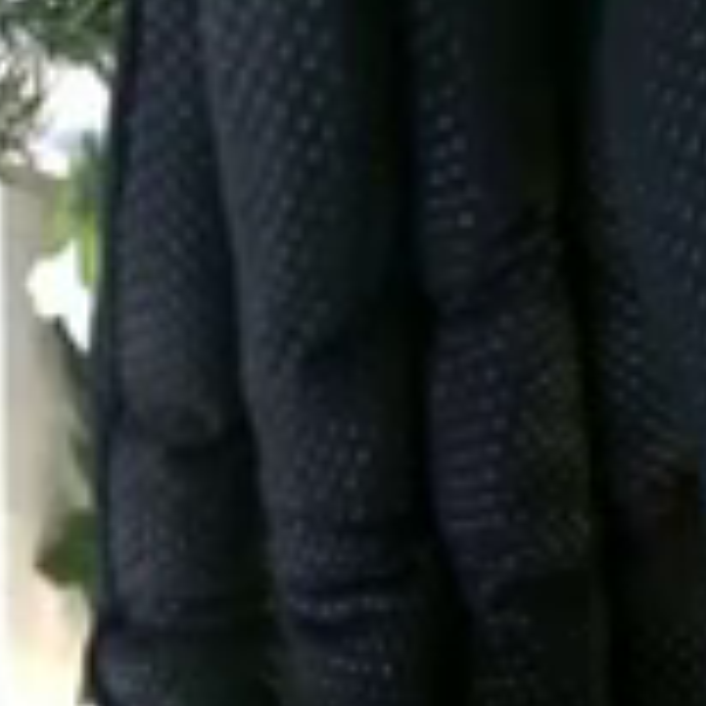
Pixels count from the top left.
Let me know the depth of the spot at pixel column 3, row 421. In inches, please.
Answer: 119.9in
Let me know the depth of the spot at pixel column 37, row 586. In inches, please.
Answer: 123.1in
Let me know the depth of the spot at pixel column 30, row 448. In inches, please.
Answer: 123.3in
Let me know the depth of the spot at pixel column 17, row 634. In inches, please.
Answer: 120.3in
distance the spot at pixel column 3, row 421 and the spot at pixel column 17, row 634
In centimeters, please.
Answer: 44.0cm
